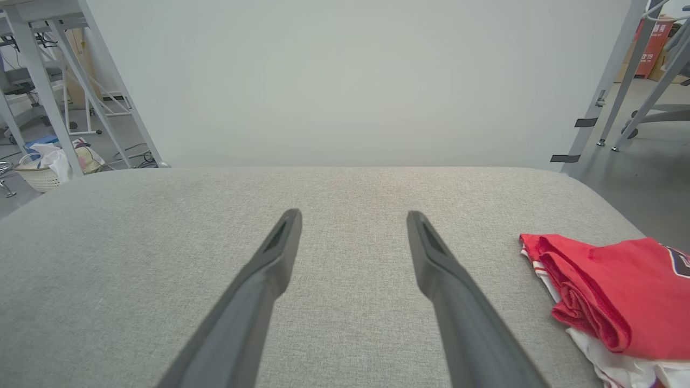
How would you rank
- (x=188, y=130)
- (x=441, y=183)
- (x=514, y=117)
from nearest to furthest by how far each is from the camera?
(x=441, y=183) < (x=514, y=117) < (x=188, y=130)

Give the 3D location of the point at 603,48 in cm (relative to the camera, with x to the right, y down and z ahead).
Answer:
(51.7, -28.6, 49.8)

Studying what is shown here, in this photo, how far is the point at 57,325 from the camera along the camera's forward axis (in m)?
0.262

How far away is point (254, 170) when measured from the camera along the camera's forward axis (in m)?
0.520

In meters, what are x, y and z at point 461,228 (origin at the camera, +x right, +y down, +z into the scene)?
(0.151, 0.048, 0.341)

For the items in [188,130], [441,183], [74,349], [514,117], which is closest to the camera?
[74,349]

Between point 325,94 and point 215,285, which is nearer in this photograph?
point 215,285

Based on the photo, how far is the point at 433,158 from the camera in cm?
69.8

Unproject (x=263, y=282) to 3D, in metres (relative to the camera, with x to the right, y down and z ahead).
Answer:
(-0.023, 0.025, 0.074)

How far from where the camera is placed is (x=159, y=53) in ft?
2.114

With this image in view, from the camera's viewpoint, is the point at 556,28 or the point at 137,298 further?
the point at 556,28

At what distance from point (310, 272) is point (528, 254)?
24.4 cm

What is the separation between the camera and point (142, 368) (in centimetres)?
22.8

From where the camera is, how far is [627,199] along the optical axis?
1085mm

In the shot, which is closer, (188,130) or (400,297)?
(400,297)

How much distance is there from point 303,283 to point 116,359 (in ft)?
0.608

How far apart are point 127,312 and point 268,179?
0.273 meters

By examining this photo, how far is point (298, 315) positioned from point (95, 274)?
26.9 centimetres

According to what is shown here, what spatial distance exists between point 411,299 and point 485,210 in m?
0.189

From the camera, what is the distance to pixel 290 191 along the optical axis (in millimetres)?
435

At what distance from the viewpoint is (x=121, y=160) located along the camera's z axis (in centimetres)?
151.5

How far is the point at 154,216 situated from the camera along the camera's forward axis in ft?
1.305

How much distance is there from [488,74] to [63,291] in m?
0.791
